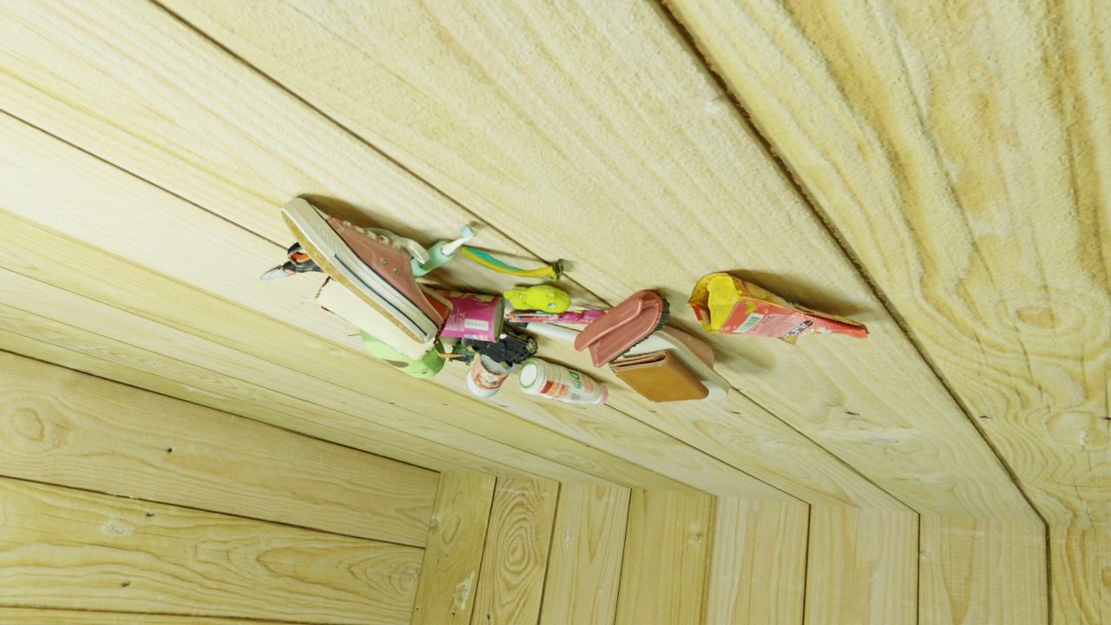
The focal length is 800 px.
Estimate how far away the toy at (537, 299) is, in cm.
110.7
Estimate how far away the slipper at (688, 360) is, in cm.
122.2
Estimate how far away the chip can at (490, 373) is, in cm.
147.9
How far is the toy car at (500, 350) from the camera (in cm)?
131.6
